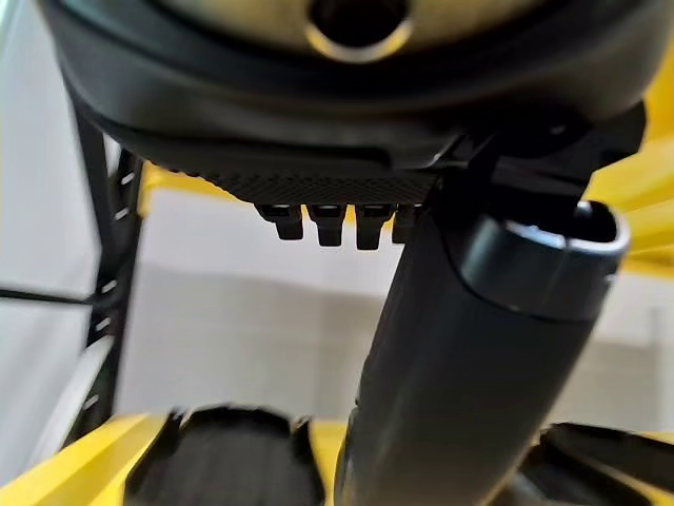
Depth to the surface at column 516, row 479, please. Reply in plain English.
It's 162 mm away.
Depth to the surface at column 622, row 470, please. Reply in plain English.
It's 160 mm away.
Depth to the surface at column 312, row 210, please. Reply in plain English.
It's 137 mm away.
Depth to the surface at column 252, row 185, please. Reply in plain English.
It's 77 mm away.
Depth to the surface at column 253, row 430, please. Reply in plain English.
It's 142 mm away.
